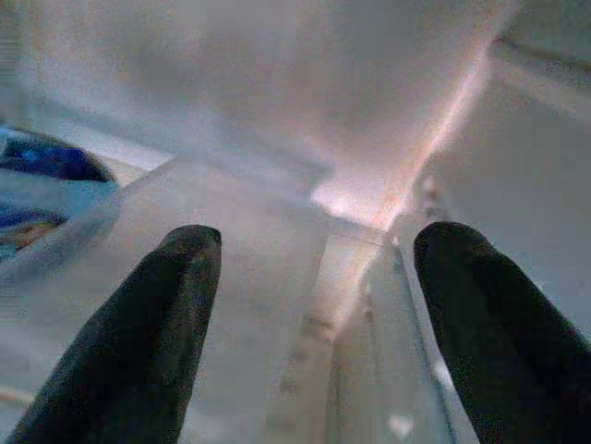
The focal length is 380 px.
> The spot at pixel (47, 166) or the spot at pixel (169, 37): which one is nearer the camera? Reply in plain English.
The spot at pixel (47, 166) is closer.
> The spot at pixel (372, 170) or the spot at pixel (220, 52): which one is nearer the camera? Reply in plain English.
The spot at pixel (220, 52) is closer.
> Depth reading at the spot at pixel (391, 153)? Reply in plain English.
I'd say 32.4 centimeters.
> camera to the spot at pixel (186, 91) distance pls
Reply in plain English.
30.6 centimeters, roughly.
> Could you estimate how far the spot at pixel (329, 90) is from the camera? Reply in plain English.
The depth is 29.6 centimeters.
> How long would a straight line from the spot at pixel (329, 90) to the spot at pixel (186, 91) be? Reply in plain English.
11.6 centimeters or so.
> How far is the spot at pixel (391, 153) to the spot at pixel (220, 52)? Reply in plain English.
About 16.3 centimeters apart.
> Now find how far the spot at pixel (372, 170) is from the spot at pixel (169, 37). Reply in plain English.
About 19.7 centimeters, straight-line.
